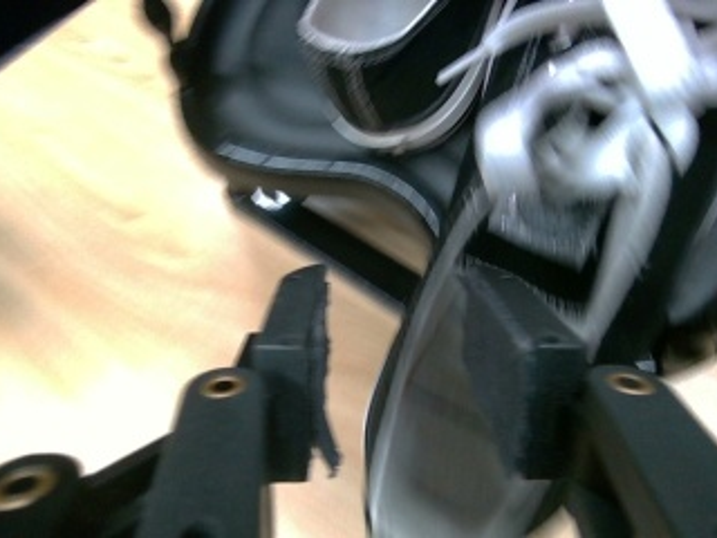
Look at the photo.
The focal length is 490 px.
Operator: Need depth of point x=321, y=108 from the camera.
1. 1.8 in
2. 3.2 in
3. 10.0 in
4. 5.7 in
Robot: 3.
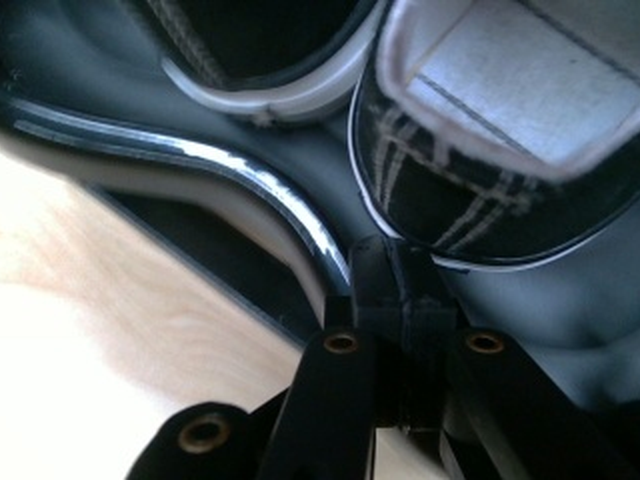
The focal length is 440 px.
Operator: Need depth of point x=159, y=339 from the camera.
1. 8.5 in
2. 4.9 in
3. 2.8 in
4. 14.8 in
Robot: 1.
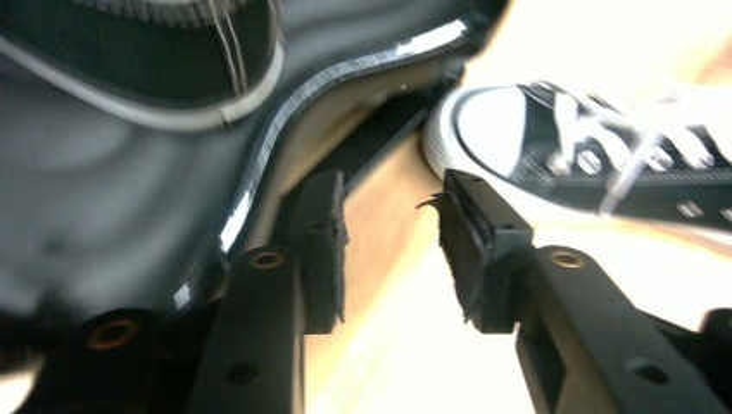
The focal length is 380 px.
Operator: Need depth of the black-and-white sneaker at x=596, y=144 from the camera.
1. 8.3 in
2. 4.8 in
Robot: 1.
